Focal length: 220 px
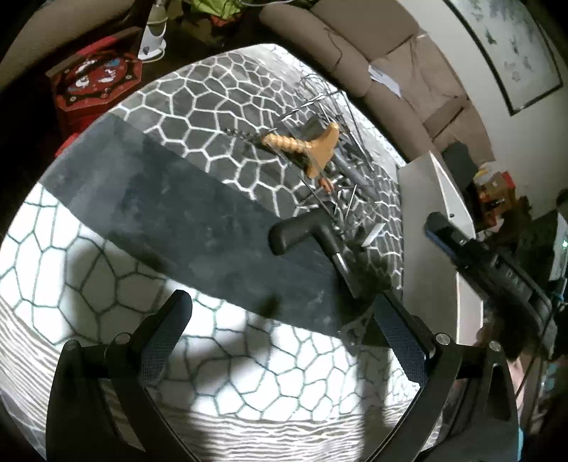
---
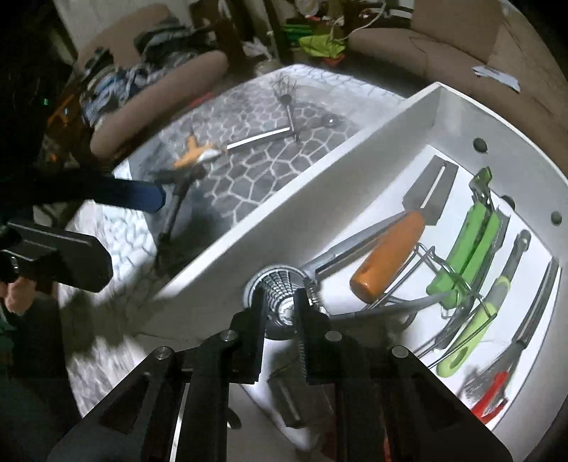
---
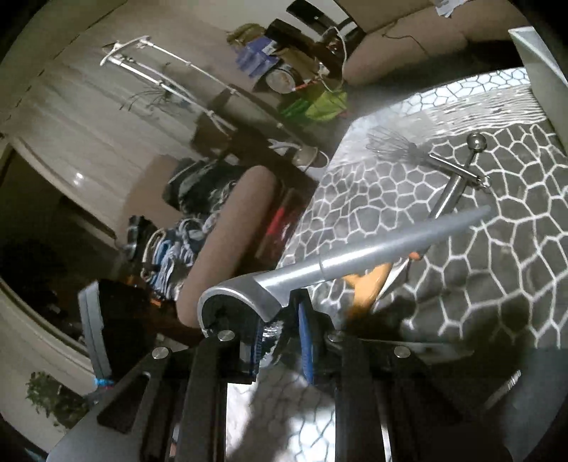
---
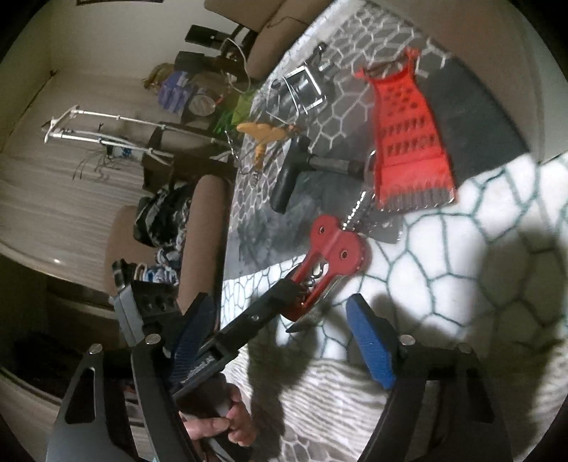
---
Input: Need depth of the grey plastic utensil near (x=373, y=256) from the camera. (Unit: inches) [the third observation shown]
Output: 3.5
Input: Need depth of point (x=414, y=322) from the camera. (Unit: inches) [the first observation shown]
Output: 3.0
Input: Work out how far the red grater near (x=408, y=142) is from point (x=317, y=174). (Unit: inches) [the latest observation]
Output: 4.5
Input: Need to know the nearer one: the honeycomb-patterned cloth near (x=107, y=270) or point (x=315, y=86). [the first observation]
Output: honeycomb-patterned cloth near (x=107, y=270)
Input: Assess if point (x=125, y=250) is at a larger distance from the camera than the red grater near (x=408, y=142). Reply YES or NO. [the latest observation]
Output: YES.
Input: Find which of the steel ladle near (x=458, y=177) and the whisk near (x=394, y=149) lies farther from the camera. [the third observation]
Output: whisk
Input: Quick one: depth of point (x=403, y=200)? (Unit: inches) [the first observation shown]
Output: 15.7
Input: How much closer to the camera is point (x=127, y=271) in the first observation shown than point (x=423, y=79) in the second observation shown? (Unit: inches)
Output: 15.5
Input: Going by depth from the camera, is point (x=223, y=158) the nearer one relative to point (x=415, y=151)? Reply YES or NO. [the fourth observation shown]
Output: NO.
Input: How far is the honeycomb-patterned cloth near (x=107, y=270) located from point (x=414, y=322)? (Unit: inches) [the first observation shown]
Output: 7.1
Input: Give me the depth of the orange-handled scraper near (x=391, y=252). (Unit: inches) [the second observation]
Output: 6.4
